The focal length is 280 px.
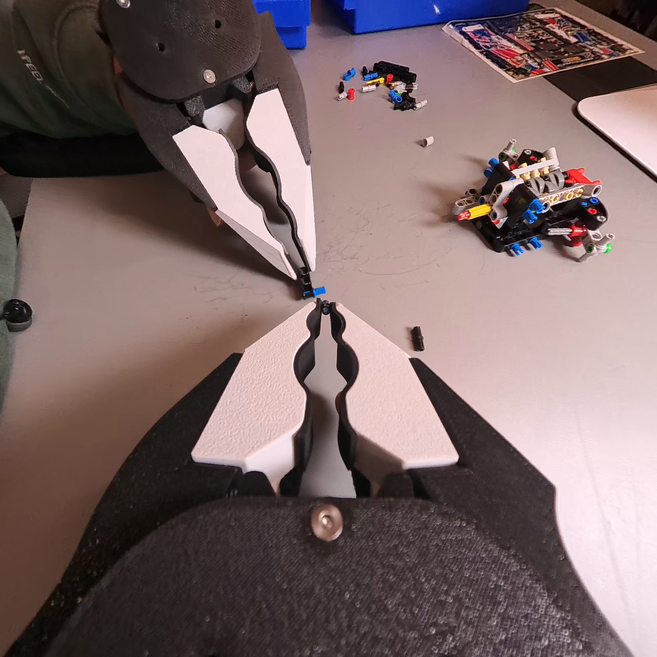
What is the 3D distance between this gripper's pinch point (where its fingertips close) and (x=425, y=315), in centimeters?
7.5

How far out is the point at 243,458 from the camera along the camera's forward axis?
2.50 inches

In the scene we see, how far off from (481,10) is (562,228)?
428 millimetres

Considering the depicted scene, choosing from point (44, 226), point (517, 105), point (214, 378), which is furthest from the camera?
point (517, 105)

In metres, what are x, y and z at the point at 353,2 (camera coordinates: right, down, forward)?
(0.032, -0.417, 0.352)

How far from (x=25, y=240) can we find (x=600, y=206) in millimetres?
437

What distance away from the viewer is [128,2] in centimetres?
12.9

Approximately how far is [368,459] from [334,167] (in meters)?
0.263

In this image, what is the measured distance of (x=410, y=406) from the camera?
7.7 cm

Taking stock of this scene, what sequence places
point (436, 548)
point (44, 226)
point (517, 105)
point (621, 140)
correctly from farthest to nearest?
1. point (517, 105)
2. point (621, 140)
3. point (44, 226)
4. point (436, 548)

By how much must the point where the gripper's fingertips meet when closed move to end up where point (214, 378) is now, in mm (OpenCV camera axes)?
(-35, 30, -67)

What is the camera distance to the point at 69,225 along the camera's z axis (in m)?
0.227

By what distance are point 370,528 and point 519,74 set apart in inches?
19.57

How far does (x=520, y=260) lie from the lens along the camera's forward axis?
0.207 metres

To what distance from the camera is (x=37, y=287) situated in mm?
200

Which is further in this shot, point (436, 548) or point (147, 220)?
point (147, 220)

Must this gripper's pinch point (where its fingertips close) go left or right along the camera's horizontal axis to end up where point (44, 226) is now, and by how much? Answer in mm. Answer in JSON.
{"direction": "left", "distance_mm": 233}

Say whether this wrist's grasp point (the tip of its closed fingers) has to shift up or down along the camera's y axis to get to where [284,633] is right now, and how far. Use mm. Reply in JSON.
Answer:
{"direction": "down", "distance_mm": 57}

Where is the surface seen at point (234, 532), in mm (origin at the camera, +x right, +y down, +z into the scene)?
(-16, 36, 48)

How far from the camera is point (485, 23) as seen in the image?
394 millimetres

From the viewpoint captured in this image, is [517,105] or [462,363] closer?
[462,363]

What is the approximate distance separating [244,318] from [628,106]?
17.77 inches

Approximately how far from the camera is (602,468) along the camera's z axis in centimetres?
14.6

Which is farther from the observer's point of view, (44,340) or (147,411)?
(44,340)

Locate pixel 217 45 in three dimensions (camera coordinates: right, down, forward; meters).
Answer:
(-0.056, -0.143, 0.140)

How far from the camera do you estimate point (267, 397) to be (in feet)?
0.259

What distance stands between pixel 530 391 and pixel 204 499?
0.181 meters
